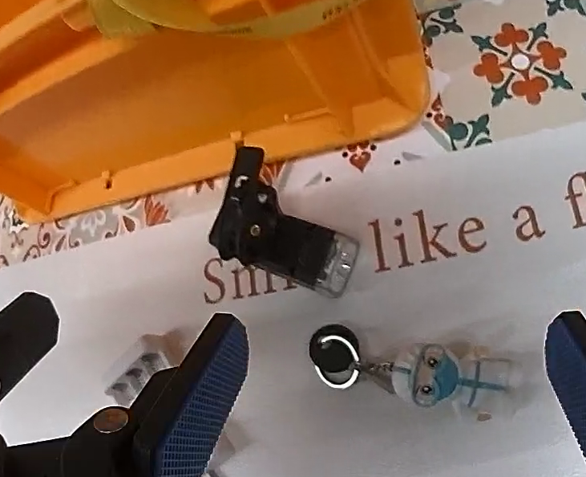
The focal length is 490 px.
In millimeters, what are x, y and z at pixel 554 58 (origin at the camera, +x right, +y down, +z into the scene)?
(132, -93, 217)

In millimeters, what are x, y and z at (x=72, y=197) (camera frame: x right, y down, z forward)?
(-147, -24, 304)

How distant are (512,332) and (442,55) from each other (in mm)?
149

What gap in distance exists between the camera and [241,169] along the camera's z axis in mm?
213

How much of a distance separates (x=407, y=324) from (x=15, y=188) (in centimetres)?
25.1

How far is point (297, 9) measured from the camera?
5.77 inches

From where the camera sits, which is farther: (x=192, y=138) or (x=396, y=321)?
(x=192, y=138)

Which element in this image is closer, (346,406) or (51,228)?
(346,406)

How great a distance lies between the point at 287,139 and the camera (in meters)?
0.246

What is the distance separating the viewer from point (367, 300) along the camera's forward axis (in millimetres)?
224

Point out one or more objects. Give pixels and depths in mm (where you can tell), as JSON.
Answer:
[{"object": "small doll", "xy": [454, 376], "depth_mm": 177}, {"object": "charger", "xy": [141, 369]}]

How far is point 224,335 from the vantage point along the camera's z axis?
0.368ft

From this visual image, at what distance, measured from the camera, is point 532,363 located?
186mm

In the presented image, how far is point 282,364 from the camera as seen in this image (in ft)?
0.762

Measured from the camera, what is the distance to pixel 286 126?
0.248 meters

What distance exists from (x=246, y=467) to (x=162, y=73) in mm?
185

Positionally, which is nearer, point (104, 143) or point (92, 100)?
point (92, 100)

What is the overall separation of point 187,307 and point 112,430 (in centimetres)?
18.1
